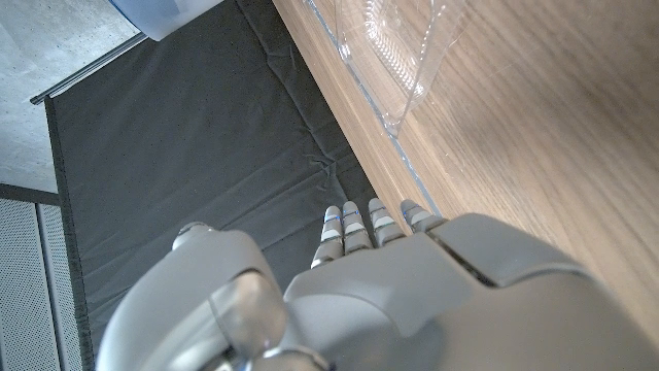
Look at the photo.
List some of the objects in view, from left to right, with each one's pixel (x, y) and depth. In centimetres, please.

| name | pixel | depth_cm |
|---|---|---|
| black fabric curtain | [220, 122] | 70.6 |
| clear plastic container | [396, 48] | 23.5 |

